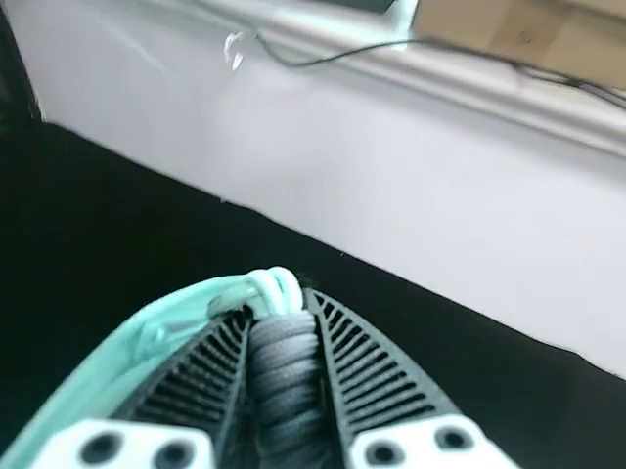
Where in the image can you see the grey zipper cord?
[284, 375]

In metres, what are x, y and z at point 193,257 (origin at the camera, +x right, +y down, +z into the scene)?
(-0.165, 0.028, 0.554)

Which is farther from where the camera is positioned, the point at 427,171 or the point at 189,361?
the point at 427,171

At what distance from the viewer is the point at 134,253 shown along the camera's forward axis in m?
0.544

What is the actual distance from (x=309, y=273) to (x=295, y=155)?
0.154 meters

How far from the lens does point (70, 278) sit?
1.645 ft

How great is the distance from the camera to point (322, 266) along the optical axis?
579mm

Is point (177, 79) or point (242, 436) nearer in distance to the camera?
point (242, 436)

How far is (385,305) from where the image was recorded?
1.791ft

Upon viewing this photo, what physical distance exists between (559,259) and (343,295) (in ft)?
0.823

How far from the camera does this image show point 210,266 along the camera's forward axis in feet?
1.794

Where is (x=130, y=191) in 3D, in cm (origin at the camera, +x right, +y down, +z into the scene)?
(-27.7, -6.3, 63.2)

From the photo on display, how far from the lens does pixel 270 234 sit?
60.7 centimetres

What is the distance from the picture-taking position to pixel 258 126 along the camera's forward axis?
0.577 meters

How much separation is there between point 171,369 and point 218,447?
22mm

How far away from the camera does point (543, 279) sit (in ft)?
1.711

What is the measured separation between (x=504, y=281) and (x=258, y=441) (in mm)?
499
